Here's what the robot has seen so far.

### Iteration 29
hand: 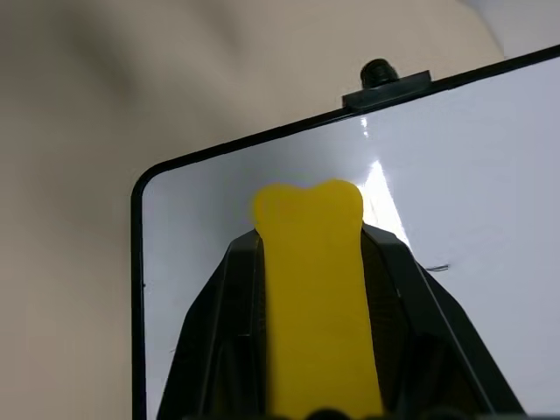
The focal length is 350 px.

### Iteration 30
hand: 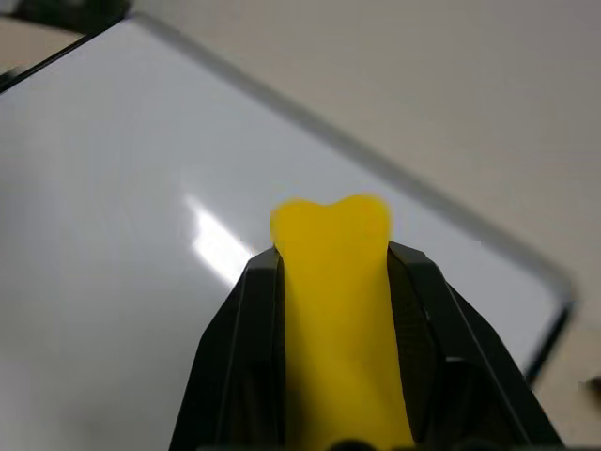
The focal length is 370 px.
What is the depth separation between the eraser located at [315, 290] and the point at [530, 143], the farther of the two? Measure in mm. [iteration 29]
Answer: 22 millimetres
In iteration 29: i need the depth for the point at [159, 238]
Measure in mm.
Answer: 119 millimetres
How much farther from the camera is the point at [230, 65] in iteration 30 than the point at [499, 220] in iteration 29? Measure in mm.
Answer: 90 millimetres
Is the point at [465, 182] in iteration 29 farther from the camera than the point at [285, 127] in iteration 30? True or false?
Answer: false
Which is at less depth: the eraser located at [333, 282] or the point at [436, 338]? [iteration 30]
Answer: the point at [436, 338]
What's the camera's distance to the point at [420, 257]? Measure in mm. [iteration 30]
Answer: 87 millimetres
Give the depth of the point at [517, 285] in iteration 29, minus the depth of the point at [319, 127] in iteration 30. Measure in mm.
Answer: -77 millimetres
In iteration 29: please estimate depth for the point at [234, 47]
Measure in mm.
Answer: 192 millimetres
